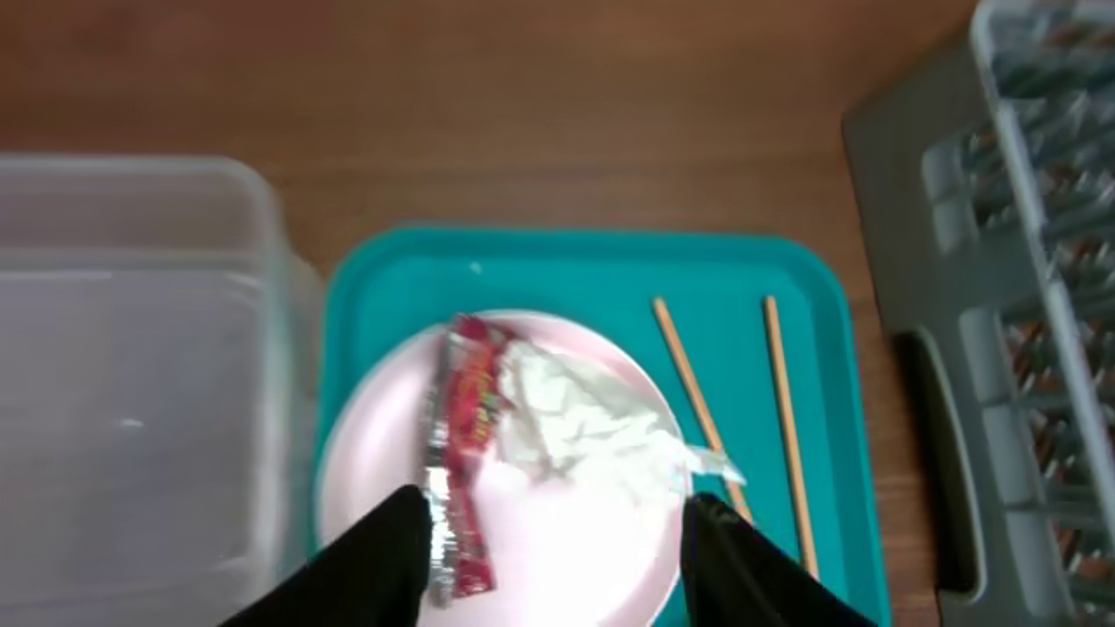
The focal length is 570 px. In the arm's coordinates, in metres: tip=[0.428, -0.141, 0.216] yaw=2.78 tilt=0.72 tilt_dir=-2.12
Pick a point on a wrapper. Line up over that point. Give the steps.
Wrapper: at (457, 434)
Spot straight below the gripper: (490, 477)
Offset right in the image ≈ -0.019 m
Offset up in the image ≈ 0.021 m
Image right, in the arm's axes = (cos(yaw), sin(yaw)) = (cos(2.78), sin(2.78)) = (-0.935, 0.354)
Image up, in the arm's axes = (-sin(yaw), cos(yaw)) = (-0.354, -0.935)
Move = offset right × image right + offset up × image up = -0.019 × (-0.935, 0.354) + 0.021 × (-0.354, -0.935) = (0.010, -0.026) m
Goal = tip + move = (0.428, -0.141) + (0.010, -0.026) = (0.438, -0.167) m
Distance to move = √(0.010² + (-0.026)²) = 0.028 m
Lined up before the move (within 0.02 m)? 0.028 ≥ 0.02, so no
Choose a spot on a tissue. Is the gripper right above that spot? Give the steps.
Tissue: at (584, 418)
Spot straight below the gripper: (490, 477)
Offset right in the image ≈ 0.049 m
Offset up in the image ≈ 0.031 m
Image right, in the arm's axes = (cos(yaw), sin(yaw)) = (cos(2.78), sin(2.78)) = (-0.935, 0.354)
Image up, in the arm's axes = (-sin(yaw), cos(yaw)) = (-0.354, -0.935)
Move = offset right × image right + offset up × image up = 0.049 × (-0.935, 0.354) + 0.031 × (-0.354, -0.935) = (-0.057, -0.012) m
Goal = tip + move = (0.428, -0.141) + (-0.057, -0.012) = (0.371, -0.153) m
Distance to move = √((-0.057)² + (-0.012)²) = 0.058 m
Lined up (within 0.02 m)? 0.058 ≥ 0.02, so no
